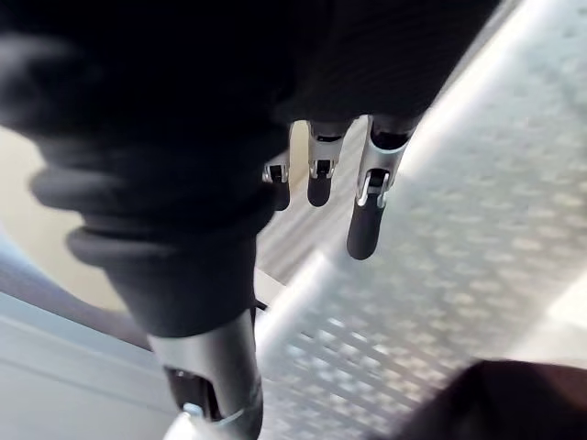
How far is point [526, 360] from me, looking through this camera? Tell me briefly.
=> Looks like 11.7 cm.
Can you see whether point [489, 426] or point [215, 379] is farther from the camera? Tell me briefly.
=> Point [489, 426] is deeper.
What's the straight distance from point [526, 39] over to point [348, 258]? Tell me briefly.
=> 8.9 cm or so.
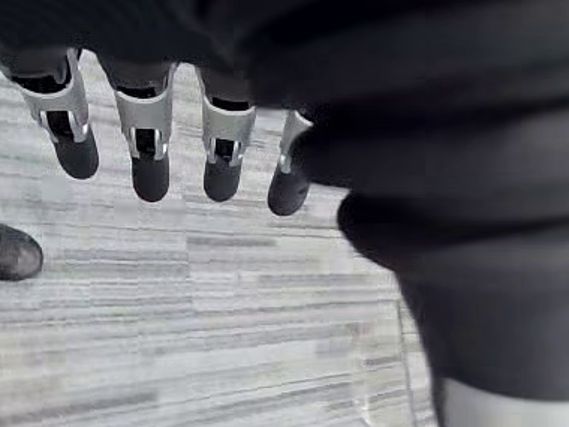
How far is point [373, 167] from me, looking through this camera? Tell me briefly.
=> Looks like 7.6 cm.
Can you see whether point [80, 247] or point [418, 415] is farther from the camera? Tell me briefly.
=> Point [418, 415] is deeper.
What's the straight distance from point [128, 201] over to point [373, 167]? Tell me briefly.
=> 62.3 cm or so.
